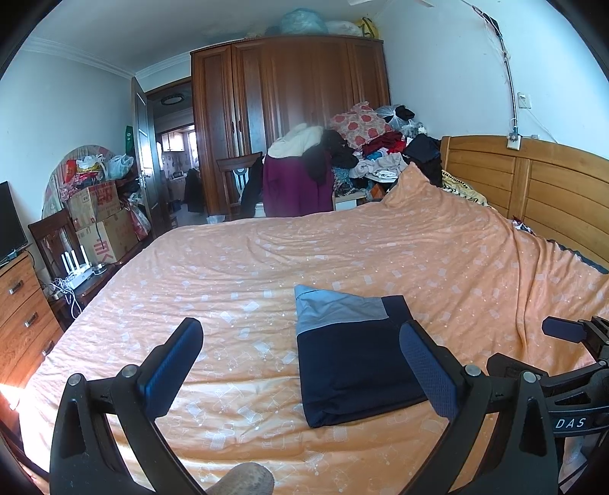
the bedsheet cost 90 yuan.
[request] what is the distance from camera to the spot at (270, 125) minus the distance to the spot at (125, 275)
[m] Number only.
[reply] 1.52
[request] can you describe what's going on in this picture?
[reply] it's a bedroom with a big bed covered in an orange patterned sheet, and a folded navy and grey-blue cloth lies on it between open gripper arms. behind the bed there's a tall wooden wardrobe next to a messy heap of clothes. on the left, cardboard boxes are stacked near an open door.
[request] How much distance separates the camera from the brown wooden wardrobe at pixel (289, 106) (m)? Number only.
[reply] 2.14
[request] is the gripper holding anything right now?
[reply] no, the gripper's jaws are open and not holding anything.
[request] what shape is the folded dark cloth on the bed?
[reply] it's roughly a rectangle.
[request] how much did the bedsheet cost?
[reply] the bedsheet cost 90 yuan.
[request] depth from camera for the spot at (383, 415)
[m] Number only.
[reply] 0.28
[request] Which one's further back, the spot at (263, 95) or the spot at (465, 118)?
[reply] spot at (263, 95)
